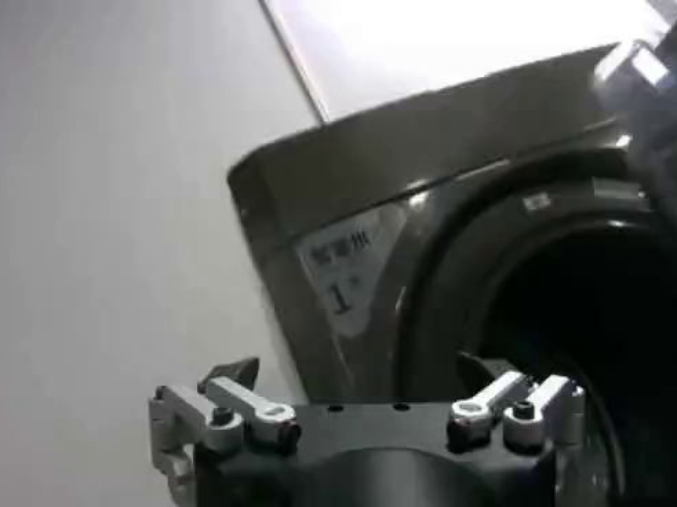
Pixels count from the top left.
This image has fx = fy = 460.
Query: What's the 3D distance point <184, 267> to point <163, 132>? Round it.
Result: About 0.5 m.
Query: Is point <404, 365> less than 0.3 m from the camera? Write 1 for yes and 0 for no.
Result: 0
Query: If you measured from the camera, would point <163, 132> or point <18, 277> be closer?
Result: Point <18, 277>.
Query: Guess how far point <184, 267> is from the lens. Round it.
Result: About 1.2 m.
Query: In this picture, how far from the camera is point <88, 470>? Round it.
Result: About 1.0 m.
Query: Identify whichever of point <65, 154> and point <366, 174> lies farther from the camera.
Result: Point <65, 154>.
